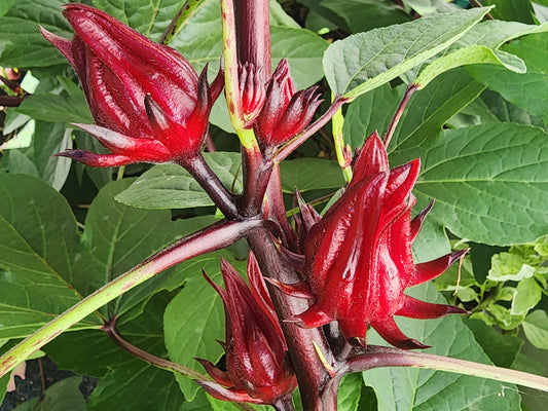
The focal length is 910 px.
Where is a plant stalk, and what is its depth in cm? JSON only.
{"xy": [309, 129], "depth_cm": 20.7}
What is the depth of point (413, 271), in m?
0.21
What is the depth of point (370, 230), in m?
0.19
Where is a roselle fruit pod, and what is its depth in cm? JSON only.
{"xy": [370, 255], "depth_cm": 19.7}
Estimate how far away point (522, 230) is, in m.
0.31
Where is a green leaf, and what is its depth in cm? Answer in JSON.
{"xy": [392, 51], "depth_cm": 24.3}
